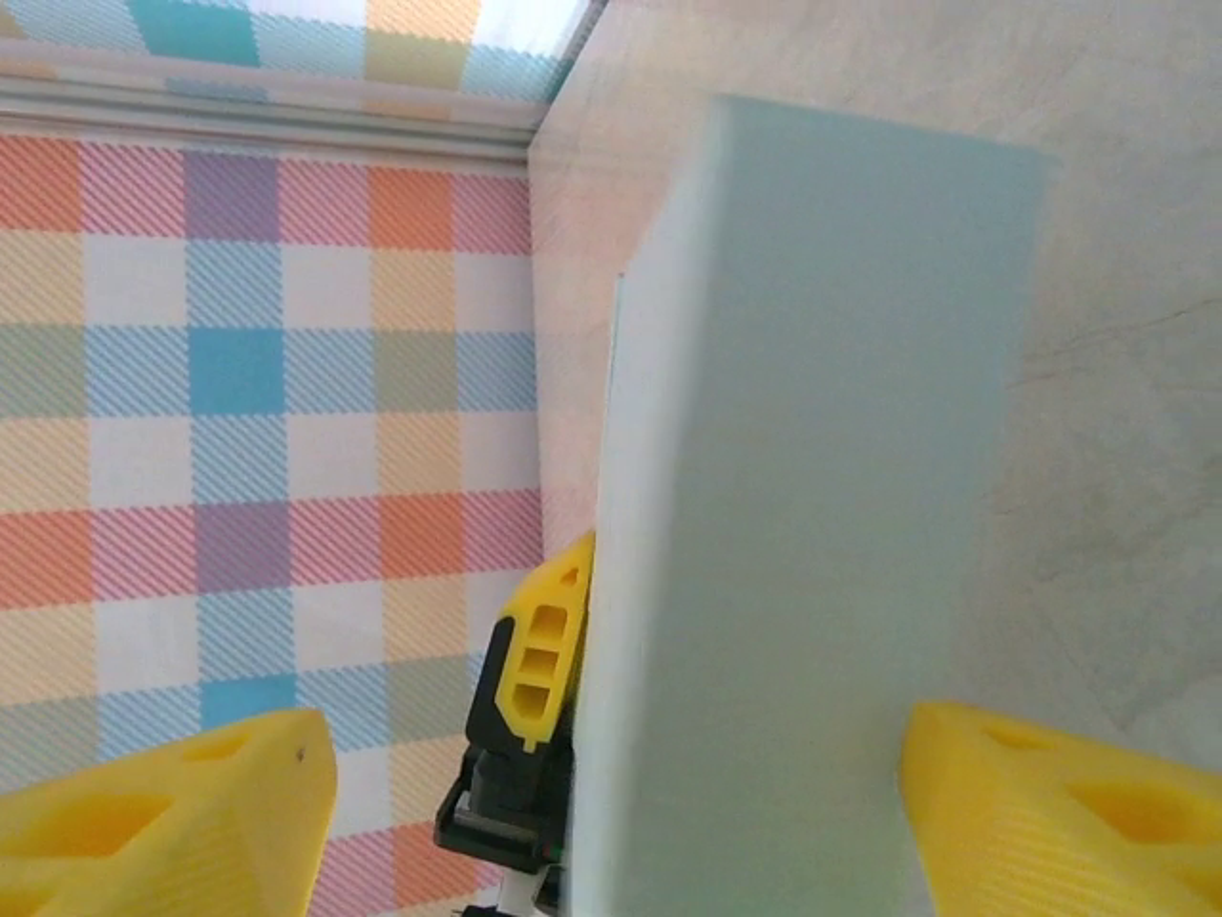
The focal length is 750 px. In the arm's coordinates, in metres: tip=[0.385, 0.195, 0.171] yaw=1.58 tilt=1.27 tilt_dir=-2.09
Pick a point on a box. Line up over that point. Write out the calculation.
Box: pixel (802, 533)
Spot straight below the gripper: (686, 734)
Gap right in the picture ~ 0.008 m
Gap up in the picture ~ 0.026 m
Picture right, in the arm's axes = (cos(yaw), sin(yaw)) = (cos(1.58), sin(1.58)) = (-0.009, 1.000)
Picture up, in the arm's axes = (-sin(yaw), cos(yaw)) = (-1.000, -0.009)
Move = gap right * picture right + gap up * picture up = 0.008 * (-0.009, 1.000) + 0.026 * (-1.000, -0.009) = (-0.026, 0.008) m
New position = tip + move = (0.385, 0.195) + (-0.026, 0.008) = (0.359, 0.203) m
Distance to move = sqrt((-0.026)**2 + 0.008**2) = 0.027 m
Lined up to begin with (within 0.02 m)? 0.027 >= 0.02, so no
